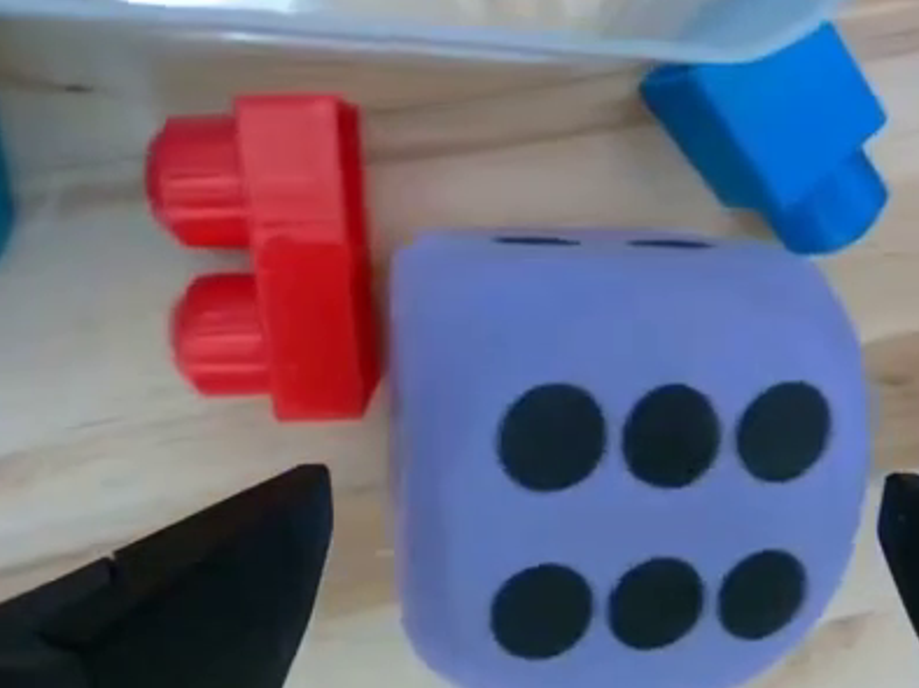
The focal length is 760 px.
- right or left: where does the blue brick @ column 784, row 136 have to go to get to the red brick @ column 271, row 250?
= left
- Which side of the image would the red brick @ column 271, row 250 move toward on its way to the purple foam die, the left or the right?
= right
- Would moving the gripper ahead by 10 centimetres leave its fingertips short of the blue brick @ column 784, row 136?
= no
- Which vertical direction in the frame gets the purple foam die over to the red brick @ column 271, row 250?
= up
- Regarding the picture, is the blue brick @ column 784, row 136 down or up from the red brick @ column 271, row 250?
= up
